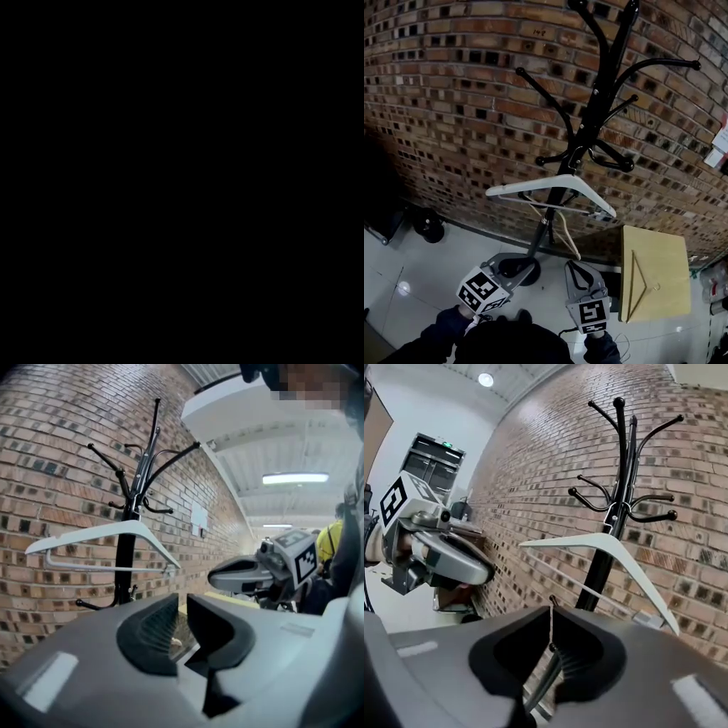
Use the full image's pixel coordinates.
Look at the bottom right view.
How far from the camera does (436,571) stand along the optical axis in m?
0.118

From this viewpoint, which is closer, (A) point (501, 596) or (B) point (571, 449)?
(B) point (571, 449)

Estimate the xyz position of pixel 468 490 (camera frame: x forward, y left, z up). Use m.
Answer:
(3.643, 2.584, 1.844)

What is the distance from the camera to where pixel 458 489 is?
3.511 meters

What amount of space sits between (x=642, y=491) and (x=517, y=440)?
1915 mm

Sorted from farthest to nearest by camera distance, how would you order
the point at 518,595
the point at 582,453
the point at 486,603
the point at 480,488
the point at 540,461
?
the point at 480,488, the point at 486,603, the point at 540,461, the point at 518,595, the point at 582,453

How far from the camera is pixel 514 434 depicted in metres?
1.708

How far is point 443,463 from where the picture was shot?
3.141 metres

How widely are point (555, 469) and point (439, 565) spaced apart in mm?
928

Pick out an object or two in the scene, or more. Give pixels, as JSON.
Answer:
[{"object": "hanger", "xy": [606, 548]}]

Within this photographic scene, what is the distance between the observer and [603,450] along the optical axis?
22.58 inches

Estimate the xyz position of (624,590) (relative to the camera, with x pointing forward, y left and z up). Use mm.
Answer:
(430, -304, -173)

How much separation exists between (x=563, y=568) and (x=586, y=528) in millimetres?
234

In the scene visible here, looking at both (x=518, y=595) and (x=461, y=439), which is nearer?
(x=518, y=595)

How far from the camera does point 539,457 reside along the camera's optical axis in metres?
1.000

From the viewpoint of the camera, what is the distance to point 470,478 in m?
3.598

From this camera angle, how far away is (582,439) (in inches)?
27.14

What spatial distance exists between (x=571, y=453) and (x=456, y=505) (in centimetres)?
241.2
